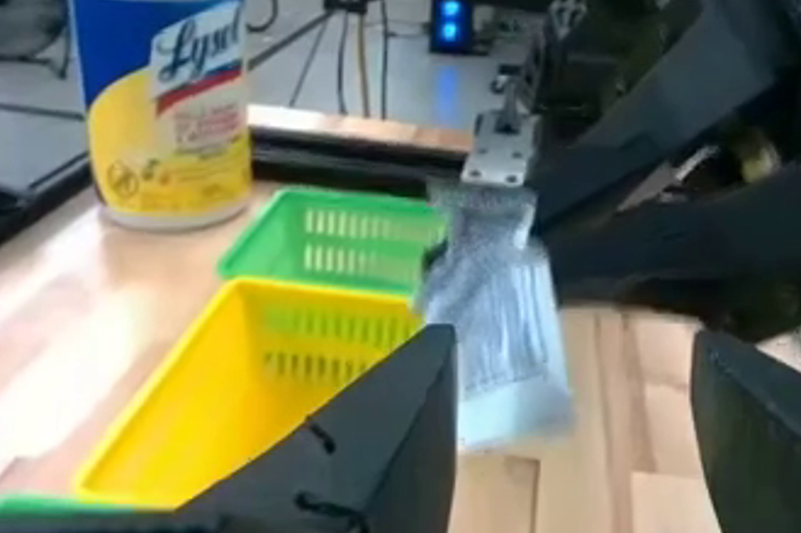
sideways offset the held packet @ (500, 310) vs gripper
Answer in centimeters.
1.2 centimeters to the left
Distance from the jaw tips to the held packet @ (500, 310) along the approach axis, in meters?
0.019 meters
